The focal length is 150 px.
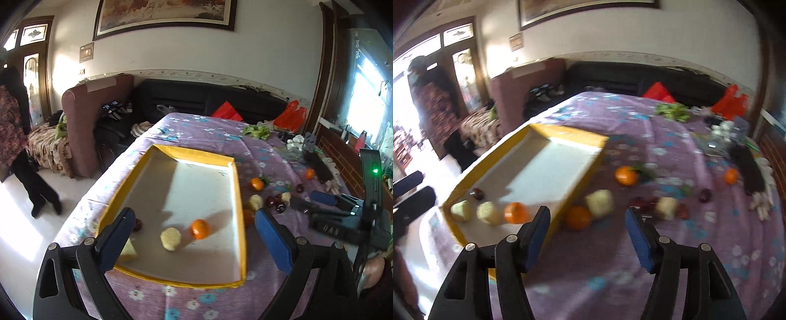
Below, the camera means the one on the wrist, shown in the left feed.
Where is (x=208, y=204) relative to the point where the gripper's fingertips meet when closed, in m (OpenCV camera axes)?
(0.026, 0.047, 0.178)

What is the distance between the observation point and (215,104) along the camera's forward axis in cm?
144.1

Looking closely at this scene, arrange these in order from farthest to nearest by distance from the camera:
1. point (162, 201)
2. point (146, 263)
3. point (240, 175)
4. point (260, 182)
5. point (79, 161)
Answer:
point (79, 161) > point (240, 175) > point (260, 182) > point (162, 201) > point (146, 263)

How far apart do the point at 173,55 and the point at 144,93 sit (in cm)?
56.9

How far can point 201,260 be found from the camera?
208mm

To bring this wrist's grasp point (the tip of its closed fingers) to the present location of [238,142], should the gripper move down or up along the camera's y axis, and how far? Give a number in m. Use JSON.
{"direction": "up", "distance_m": 0.127}

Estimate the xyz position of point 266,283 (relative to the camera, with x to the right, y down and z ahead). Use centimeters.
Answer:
(11.7, 19.5, 17.4)

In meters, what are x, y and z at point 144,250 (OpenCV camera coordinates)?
(-0.083, 0.137, 0.207)

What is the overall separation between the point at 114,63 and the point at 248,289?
2335 mm

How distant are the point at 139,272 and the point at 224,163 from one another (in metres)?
0.328

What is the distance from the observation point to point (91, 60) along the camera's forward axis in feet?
4.566

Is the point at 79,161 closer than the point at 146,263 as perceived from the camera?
No

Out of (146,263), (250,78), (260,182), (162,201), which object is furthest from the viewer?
(250,78)

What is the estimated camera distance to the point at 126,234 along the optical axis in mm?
90

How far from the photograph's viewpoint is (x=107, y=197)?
0.275 meters

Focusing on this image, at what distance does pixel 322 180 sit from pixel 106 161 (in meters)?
1.617

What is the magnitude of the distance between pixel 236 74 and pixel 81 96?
1.590 meters

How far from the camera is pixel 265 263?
20.7cm

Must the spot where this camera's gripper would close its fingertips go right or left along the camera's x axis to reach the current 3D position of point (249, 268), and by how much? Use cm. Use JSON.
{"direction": "right", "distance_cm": 9.0}

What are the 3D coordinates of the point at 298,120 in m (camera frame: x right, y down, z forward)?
(0.928, -0.403, 1.088)

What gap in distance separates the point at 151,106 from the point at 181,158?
4.206 ft

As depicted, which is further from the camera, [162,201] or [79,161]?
[79,161]

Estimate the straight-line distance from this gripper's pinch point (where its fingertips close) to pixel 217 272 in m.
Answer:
0.151

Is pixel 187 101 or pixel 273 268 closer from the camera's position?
pixel 273 268

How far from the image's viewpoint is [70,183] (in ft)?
3.831

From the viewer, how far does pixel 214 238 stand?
9.63 inches

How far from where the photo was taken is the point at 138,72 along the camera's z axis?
153.2 centimetres
